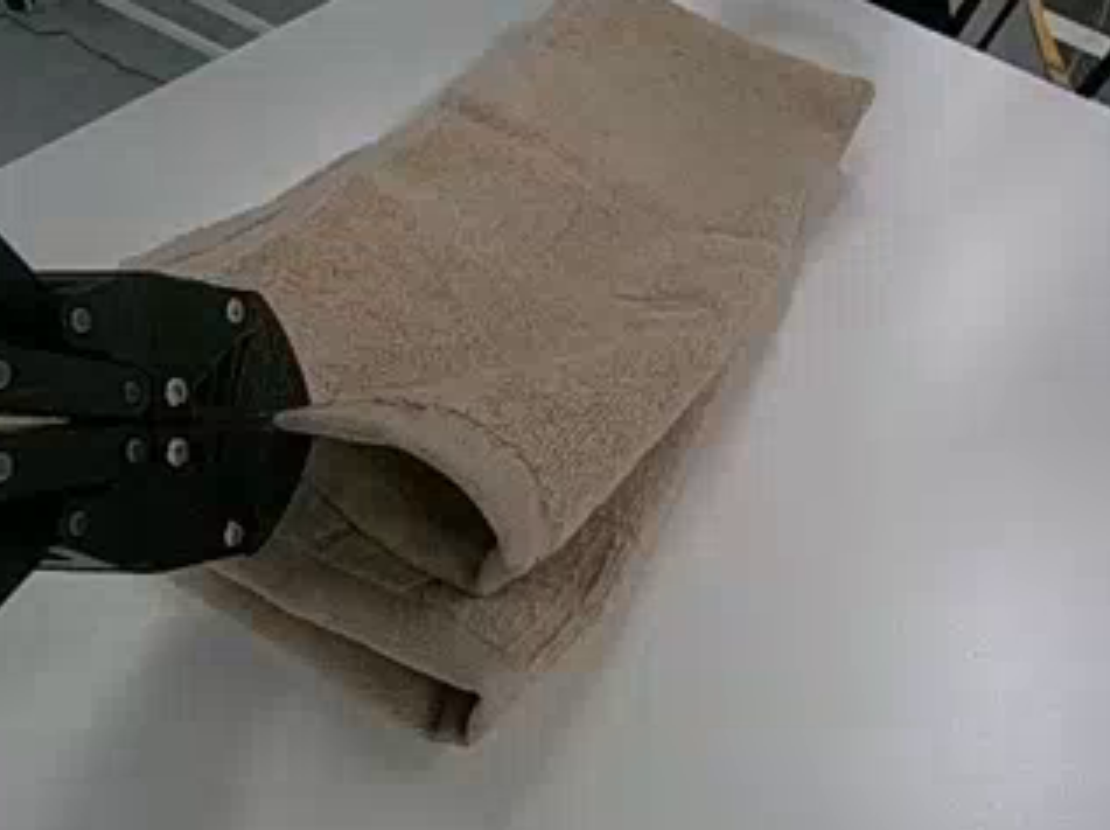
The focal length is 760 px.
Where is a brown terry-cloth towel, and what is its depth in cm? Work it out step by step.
Pixel: (523, 271)
Opposite edges: (280, 198), (691, 432)
Size in pixels = sqrt((691 - 280)**2 + (432 - 198)**2) = 473 px
Physical size ~ 17.1 cm
Depth = focal length * physical size / size in pixels = 760 * 17.1 / 473 = 27.5 cm
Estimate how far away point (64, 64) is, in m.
1.580
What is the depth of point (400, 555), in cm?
18.8
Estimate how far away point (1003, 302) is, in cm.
38.4
